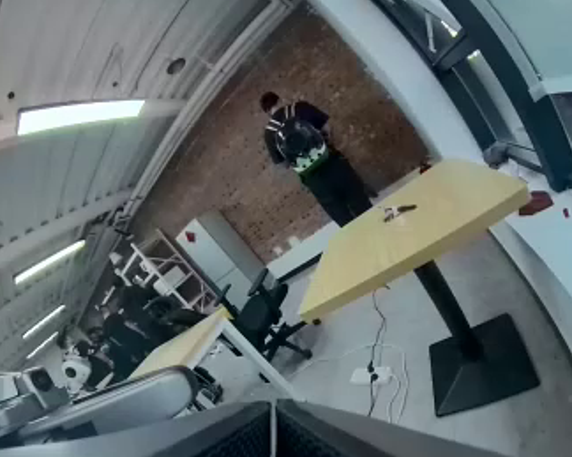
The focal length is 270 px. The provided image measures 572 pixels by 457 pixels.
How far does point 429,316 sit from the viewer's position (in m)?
1.330

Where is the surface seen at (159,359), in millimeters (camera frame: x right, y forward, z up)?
(-765, 1388, -780)

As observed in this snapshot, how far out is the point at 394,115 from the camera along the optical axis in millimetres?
2801

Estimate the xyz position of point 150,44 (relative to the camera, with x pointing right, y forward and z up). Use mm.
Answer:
(-1265, 2186, 1819)

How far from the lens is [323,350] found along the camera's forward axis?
173.1cm

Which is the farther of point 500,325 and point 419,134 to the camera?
point 419,134

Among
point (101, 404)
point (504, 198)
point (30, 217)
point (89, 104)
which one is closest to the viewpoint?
point (101, 404)

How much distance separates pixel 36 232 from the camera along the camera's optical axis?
2748 mm

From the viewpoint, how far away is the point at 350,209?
2.300 m

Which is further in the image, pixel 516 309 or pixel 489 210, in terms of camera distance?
pixel 516 309

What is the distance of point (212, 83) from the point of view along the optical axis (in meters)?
2.928

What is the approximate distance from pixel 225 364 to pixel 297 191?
2.279 meters

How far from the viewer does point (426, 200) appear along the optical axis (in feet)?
2.524

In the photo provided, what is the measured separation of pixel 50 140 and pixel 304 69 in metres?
2.806

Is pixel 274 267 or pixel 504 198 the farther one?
pixel 274 267

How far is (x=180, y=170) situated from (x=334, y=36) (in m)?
2.738

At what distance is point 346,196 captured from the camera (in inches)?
88.30

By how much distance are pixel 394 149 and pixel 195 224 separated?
2632 millimetres

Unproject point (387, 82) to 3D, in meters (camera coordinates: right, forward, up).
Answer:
(0.818, 1.998, 1.193)

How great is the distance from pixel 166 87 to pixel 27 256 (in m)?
3.150

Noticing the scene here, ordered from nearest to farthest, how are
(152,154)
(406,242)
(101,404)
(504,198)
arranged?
(101,404) → (504,198) → (406,242) → (152,154)

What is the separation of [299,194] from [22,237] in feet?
12.189

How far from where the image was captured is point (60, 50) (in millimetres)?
1450
